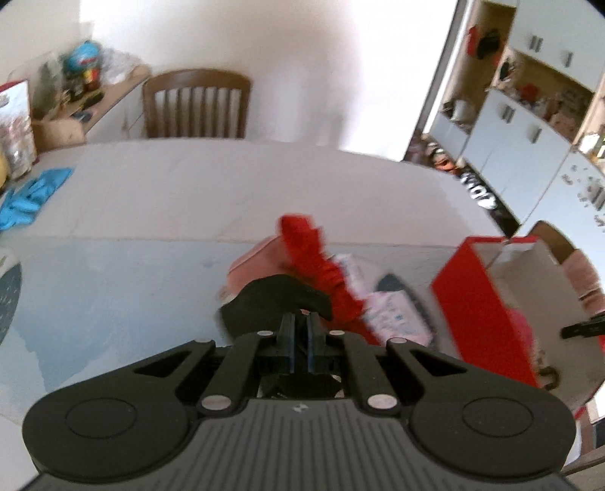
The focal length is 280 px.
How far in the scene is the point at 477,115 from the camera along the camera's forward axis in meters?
2.143

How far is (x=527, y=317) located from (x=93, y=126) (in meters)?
1.056

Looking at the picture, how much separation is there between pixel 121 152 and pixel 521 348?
29.31 inches

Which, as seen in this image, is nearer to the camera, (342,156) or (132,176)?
(132,176)

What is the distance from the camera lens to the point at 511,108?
1.597m

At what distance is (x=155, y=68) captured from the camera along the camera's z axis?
2.891 feet

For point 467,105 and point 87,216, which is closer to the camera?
point 87,216

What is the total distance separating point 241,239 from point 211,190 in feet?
0.402

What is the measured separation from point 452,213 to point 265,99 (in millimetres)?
931

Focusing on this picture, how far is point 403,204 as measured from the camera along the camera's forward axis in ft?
1.698

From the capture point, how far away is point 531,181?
153.8 cm

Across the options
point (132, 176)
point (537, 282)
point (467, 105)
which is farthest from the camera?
point (467, 105)

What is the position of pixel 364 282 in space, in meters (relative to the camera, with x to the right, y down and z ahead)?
(0.087, 0.043, 0.375)

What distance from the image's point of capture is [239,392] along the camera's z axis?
62 mm

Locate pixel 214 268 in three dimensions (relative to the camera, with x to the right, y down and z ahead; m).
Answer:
(-0.108, 0.023, 0.349)

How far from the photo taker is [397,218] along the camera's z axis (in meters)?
0.485

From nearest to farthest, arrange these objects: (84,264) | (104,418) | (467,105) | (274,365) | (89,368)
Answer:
1. (104,418)
2. (274,365)
3. (89,368)
4. (84,264)
5. (467,105)

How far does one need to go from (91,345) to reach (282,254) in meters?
0.246

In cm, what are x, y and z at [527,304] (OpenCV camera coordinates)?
(40.6, 9.6, 37.8)

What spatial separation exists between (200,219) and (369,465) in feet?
1.333

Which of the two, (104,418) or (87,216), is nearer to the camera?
(104,418)

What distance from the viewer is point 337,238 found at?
423 mm

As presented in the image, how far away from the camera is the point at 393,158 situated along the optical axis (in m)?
1.418
